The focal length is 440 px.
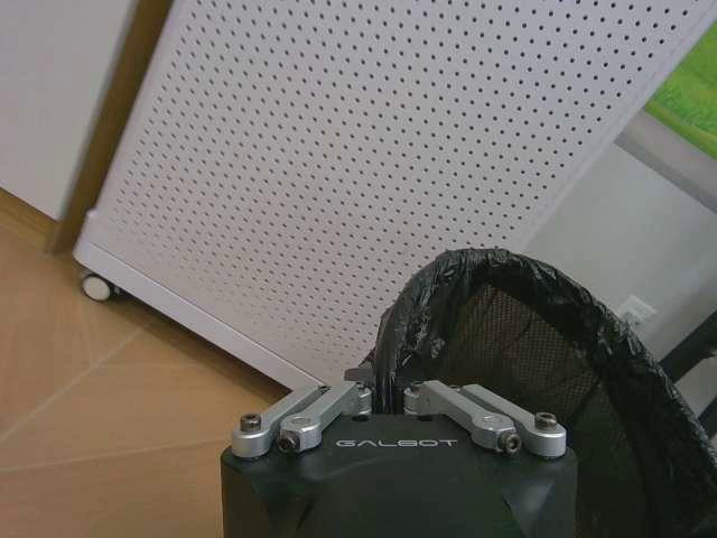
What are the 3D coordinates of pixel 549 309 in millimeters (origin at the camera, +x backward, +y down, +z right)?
(-294, 23, 126)

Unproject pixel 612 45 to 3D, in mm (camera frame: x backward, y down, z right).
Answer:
(-496, -261, 285)

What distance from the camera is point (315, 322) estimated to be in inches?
26.38

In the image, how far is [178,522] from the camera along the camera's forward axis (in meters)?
0.503

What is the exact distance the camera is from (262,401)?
2.424ft

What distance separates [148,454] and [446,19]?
637 millimetres

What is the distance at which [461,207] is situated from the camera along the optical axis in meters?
0.583

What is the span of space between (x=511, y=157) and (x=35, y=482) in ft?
2.128

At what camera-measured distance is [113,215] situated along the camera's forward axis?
650 mm

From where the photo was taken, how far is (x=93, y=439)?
20.69 inches

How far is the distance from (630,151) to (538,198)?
23.46 inches

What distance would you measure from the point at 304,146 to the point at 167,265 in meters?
0.282

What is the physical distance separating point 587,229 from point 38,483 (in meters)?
1.121

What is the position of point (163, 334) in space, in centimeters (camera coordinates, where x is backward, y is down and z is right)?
(-73.7, 9.9, -33.2)

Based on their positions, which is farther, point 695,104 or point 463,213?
point 695,104

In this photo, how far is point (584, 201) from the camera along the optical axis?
103.9cm

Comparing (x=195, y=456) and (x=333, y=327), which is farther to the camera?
(x=333, y=327)

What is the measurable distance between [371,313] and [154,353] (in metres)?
0.350

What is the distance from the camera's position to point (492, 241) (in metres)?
0.595

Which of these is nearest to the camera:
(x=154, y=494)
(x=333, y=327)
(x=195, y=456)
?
(x=154, y=494)

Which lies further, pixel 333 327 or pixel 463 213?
pixel 333 327

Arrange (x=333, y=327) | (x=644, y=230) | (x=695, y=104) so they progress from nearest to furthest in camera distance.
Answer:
(x=333, y=327), (x=695, y=104), (x=644, y=230)

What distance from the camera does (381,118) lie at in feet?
1.819
